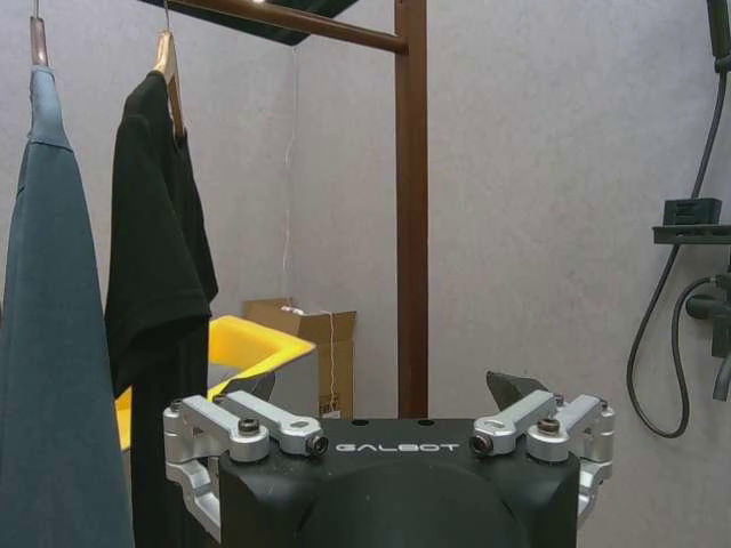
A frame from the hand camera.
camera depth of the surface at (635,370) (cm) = 84.5
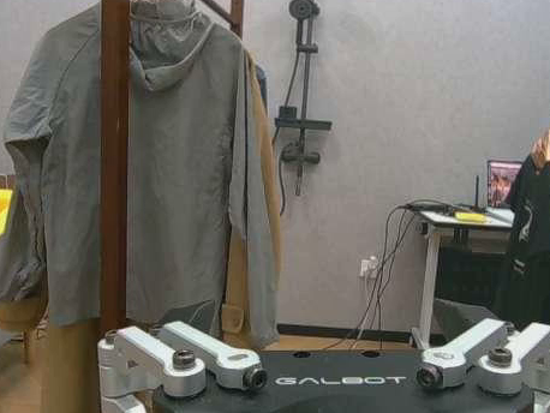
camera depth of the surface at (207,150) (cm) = 97.5
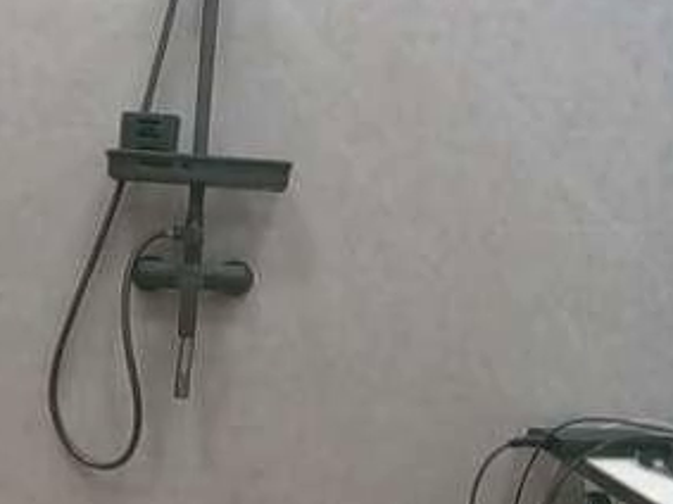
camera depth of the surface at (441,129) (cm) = 157.1
